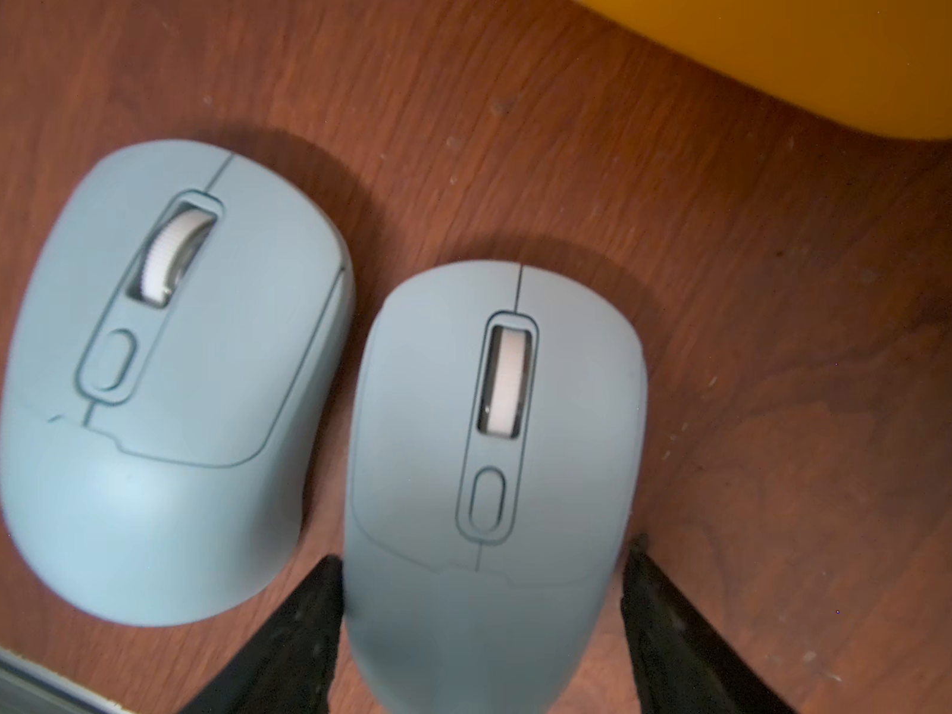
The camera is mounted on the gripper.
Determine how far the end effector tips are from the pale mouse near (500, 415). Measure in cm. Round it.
around 5 cm
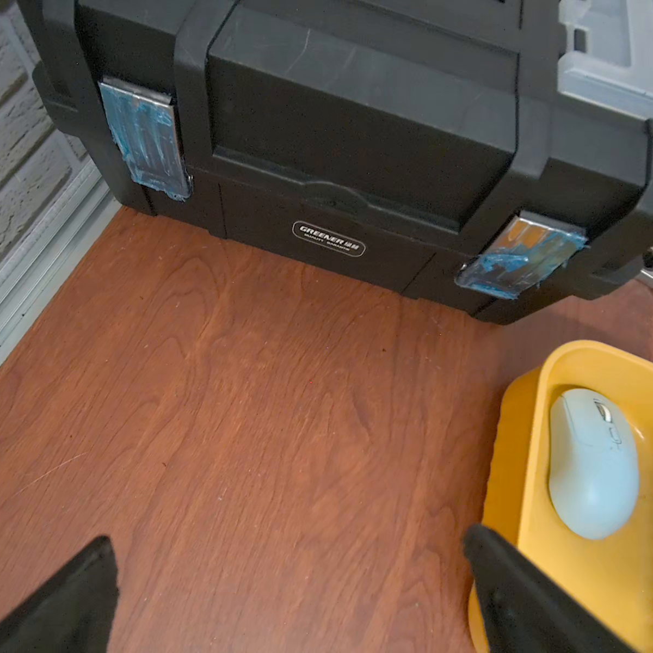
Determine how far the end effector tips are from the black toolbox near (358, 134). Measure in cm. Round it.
around 19 cm
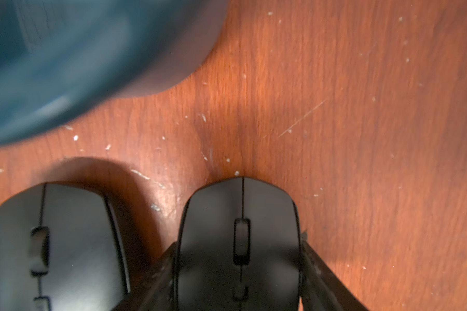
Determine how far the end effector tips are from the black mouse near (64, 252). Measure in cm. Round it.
around 8 cm
